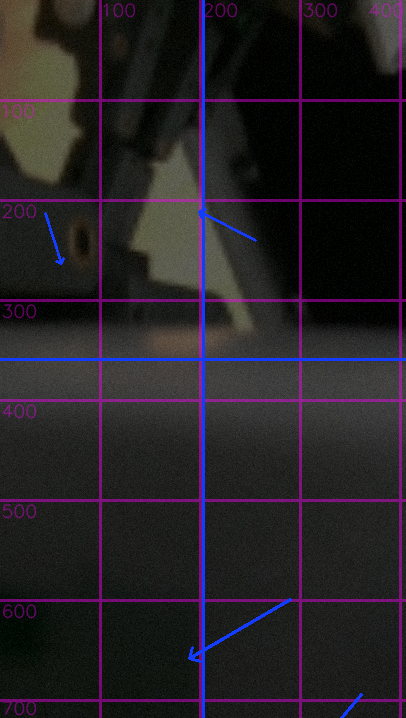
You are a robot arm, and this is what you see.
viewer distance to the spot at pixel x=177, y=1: 205 millimetres
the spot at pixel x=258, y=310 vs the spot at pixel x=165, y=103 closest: The spot at pixel x=165, y=103
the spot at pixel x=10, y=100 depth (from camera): 323 millimetres
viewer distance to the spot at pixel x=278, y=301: 1756 millimetres
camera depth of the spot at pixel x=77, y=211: 80 millimetres
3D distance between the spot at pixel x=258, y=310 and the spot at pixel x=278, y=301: 122 millimetres
